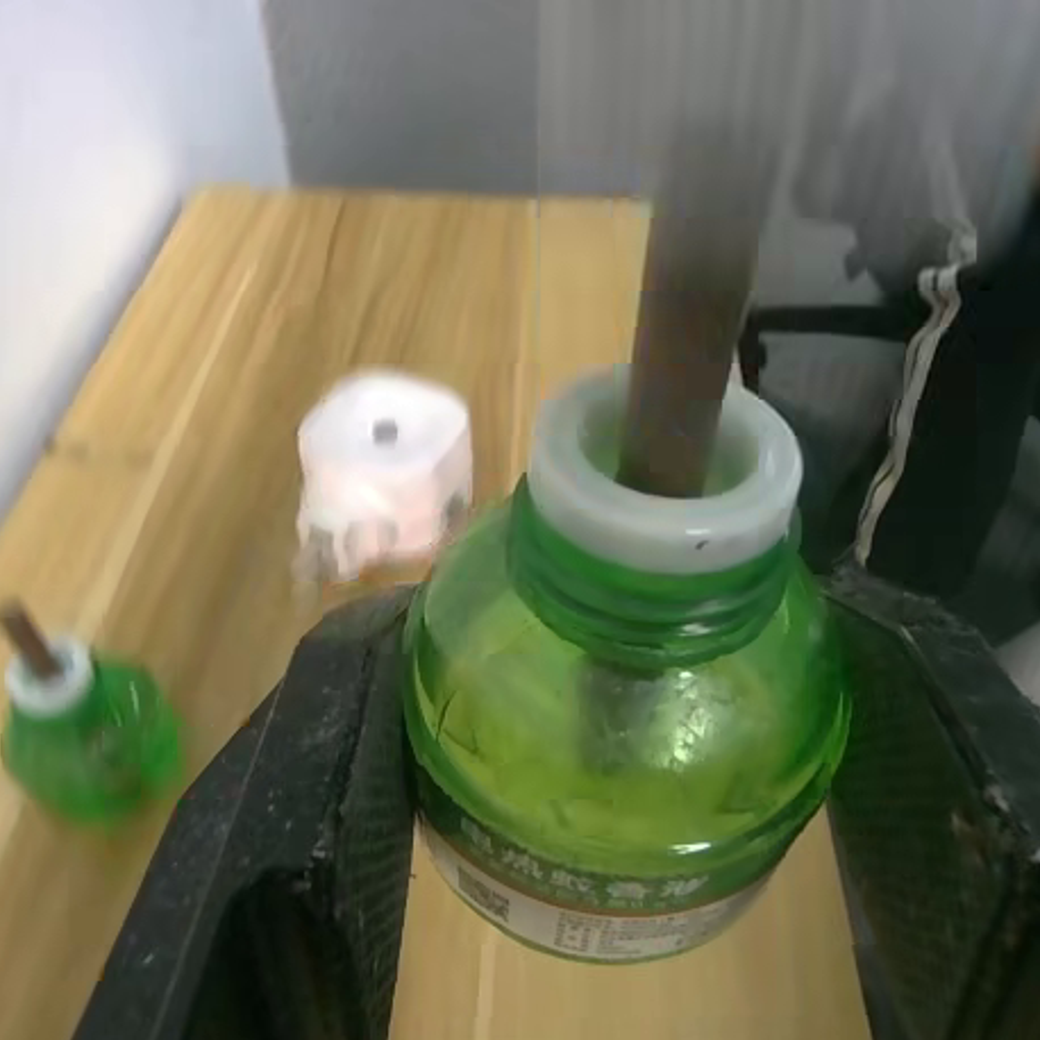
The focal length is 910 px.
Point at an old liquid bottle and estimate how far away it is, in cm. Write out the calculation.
Location: (85, 732)
Edge pixels: (33, 797), (106, 659)
Size in pixels = sqrt((106 - 33)^2 + (797 - 659)^2) = 156 px
Physical size ≈ 4.3 cm
Depth = focal length * physical size / size in pixels = 910 * 4.3 / 156 = 25.1 cm
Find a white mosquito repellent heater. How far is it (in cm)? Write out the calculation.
Location: (382, 464)
Edge pixels: (303, 474), (471, 474)
Size in pixels = 471 - 303 = 168 px
Physical size ≈ 5.9 cm
Depth = focal length * physical size / size in pixels = 910 * 5.9 / 168 = 32.0 cm
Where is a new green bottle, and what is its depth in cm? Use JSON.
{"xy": [611, 770], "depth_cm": 7.2}
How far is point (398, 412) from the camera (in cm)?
33.0
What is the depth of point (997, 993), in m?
0.063
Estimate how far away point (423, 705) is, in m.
0.078
